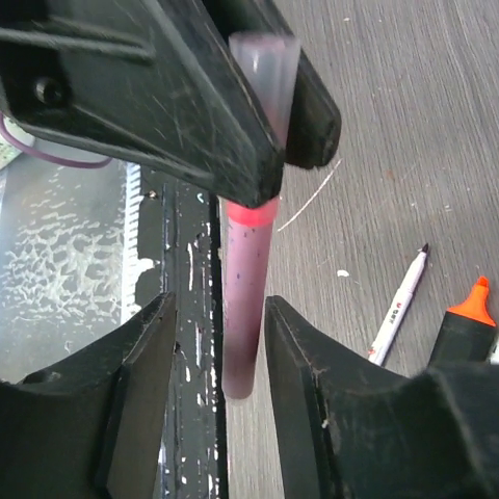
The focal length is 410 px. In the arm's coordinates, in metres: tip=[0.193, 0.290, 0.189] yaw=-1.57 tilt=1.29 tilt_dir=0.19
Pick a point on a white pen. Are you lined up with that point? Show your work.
White pen: at (387, 333)
Where the gripper would land if lowered vertically: (363, 352)
Gap right in the picture ≈ 0.021 m
Gap up in the picture ≈ 0.010 m
Picture right, in the arm's axes = (cos(yaw), sin(yaw)) = (cos(-1.57), sin(-1.57)) = (0.001, -1.000)
Picture up, in the arm's axes = (-sin(yaw), cos(yaw)) = (1.000, 0.001)
Move = gap right * picture right + gap up * picture up = 0.021 * (0.001, -1.000) + 0.010 * (1.000, 0.001) = (0.010, -0.021) m
Target = tip + move = (0.193, 0.290) + (0.010, -0.021) = (0.203, 0.269) m
Distance to move = sqrt(0.010^2 + (-0.021)^2) = 0.023 m
Lined up (within 0.02 m)? 0.023 >= 0.02, so no
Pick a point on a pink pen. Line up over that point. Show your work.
Pink pen: at (266, 57)
Where the gripper would land if lowered vertically: (363, 352)
Gap right in the picture ≈ 0.058 m, ignoring height (the point only appears left of the landing spot because of the viewpoint)
Gap up in the picture ≈ 0.025 m
Picture right, in the arm's axes = (cos(yaw), sin(yaw)) = (cos(-1.57), sin(-1.57)) = (0.001, -1.000)
Picture up, in the arm's axes = (-sin(yaw), cos(yaw)) = (1.000, 0.001)
Move = gap right * picture right + gap up * picture up = 0.058 * (0.001, -1.000) + 0.025 * (1.000, 0.001) = (0.025, -0.058) m
Target = tip + move = (0.193, 0.290) + (0.025, -0.058) = (0.218, 0.232) m
Distance to move = sqrt(0.025^2 + (-0.058)^2) = 0.063 m
Lined up already (within 0.02 m)? 0.063 >= 0.02, so no
